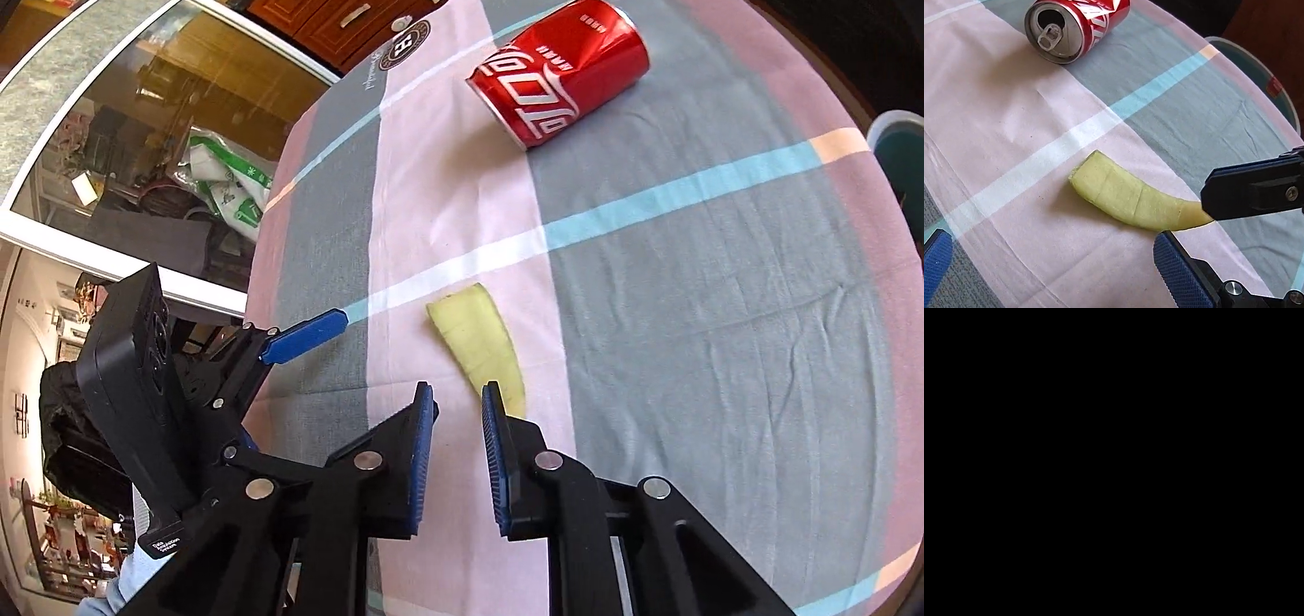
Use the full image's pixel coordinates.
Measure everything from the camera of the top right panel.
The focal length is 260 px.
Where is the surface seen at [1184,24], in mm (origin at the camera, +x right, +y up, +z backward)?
(99, 164, -300)

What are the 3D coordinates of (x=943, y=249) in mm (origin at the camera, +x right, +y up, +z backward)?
(-71, -42, -88)

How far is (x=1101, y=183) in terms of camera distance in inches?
5.70

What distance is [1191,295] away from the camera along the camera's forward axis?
0.080 metres

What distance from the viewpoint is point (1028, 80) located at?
0.180m

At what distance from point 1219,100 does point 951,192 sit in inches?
9.17

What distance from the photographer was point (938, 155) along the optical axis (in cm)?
13.2

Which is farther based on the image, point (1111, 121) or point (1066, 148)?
point (1111, 121)

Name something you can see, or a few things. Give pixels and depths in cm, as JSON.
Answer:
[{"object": "checked tablecloth", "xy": [932, 126], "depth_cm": 14.0}, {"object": "dented red soda can", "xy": [1080, 16], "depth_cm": 16.1}, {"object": "teal seat", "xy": [1258, 71], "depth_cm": 45.2}]

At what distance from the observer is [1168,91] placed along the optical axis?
0.216m

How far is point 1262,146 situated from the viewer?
221 mm

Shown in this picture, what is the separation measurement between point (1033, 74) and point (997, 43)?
0.053 m

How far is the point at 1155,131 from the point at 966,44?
0.574 feet

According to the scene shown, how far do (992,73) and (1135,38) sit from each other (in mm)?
147

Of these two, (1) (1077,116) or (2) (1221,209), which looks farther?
(1) (1077,116)

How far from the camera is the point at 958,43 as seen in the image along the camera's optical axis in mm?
184

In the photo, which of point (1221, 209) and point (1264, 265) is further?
point (1264, 265)

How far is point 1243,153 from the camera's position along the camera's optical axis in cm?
20.7
